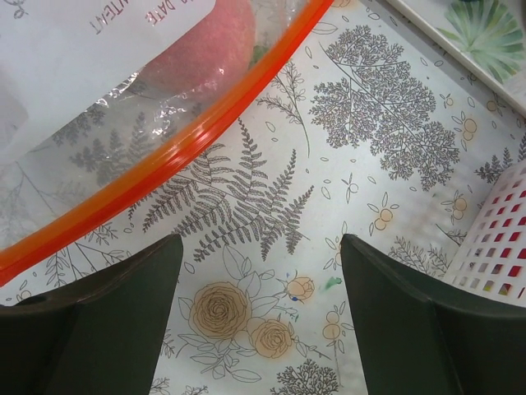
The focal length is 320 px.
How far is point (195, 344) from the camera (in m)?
0.213
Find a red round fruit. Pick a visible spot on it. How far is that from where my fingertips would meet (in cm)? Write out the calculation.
Where the fingertips would meet: at (260, 242), depth ≈ 14.9 cm
Red round fruit: at (209, 59), depth ≈ 21.2 cm
Ahead = object depth − fingertip depth = 21.2 − 14.9 = 6.3 cm
Right of the fingertips ≈ -3.4 cm
Down from the fingertips ≈ -11.2 cm
Distance = √(ahead² + right² + down²) = √(6.3² + (-3.4)² + (-11.2)²) = 13.3 cm
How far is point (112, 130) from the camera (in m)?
0.205
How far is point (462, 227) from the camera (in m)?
0.241
